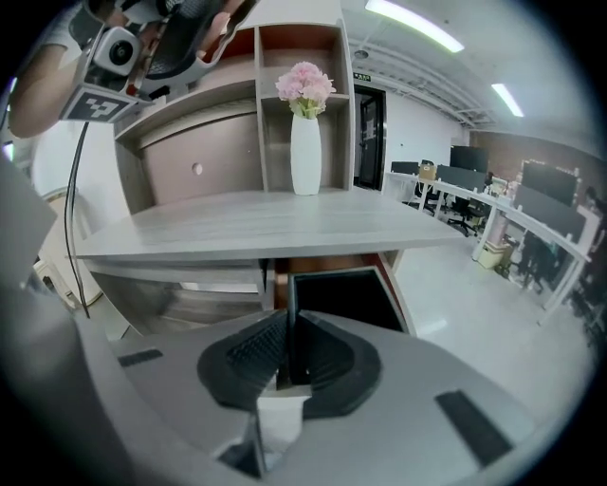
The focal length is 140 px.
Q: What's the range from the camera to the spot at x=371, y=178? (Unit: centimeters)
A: 310.4 centimeters
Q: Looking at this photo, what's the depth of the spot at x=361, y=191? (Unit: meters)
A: 0.398 meters
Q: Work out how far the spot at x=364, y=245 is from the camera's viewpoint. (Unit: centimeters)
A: 12.8 centimeters
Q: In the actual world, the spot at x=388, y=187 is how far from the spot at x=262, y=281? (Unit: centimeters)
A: 373.9 centimeters
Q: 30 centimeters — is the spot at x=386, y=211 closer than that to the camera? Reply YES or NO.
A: YES
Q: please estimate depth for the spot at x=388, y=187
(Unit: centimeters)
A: 290.2 centimeters
